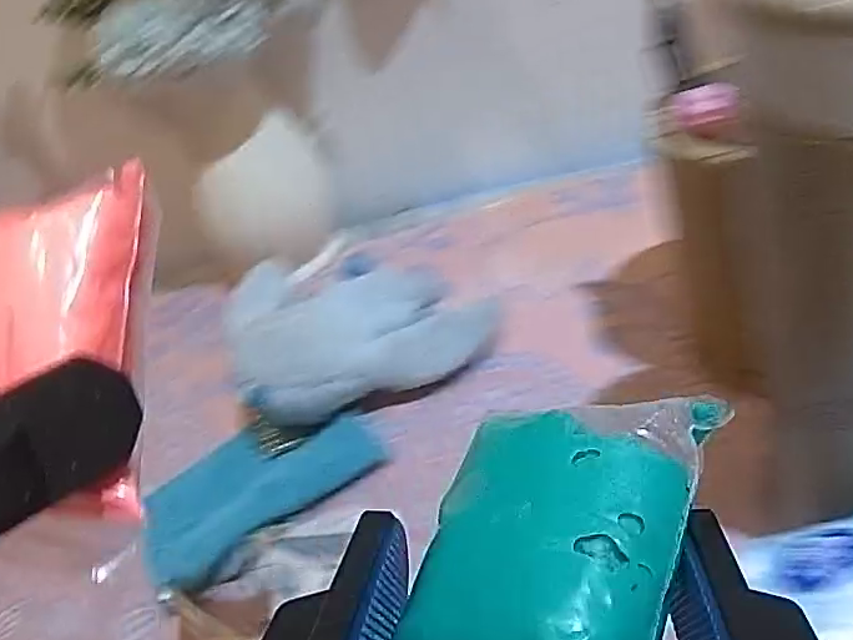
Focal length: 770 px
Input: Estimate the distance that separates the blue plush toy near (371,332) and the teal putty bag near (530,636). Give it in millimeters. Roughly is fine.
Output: 294 millimeters
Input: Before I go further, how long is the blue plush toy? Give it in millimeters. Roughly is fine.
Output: 130 millimeters
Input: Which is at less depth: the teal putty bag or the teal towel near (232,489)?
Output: The teal putty bag
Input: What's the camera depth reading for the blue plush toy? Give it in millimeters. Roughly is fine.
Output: 372 millimeters
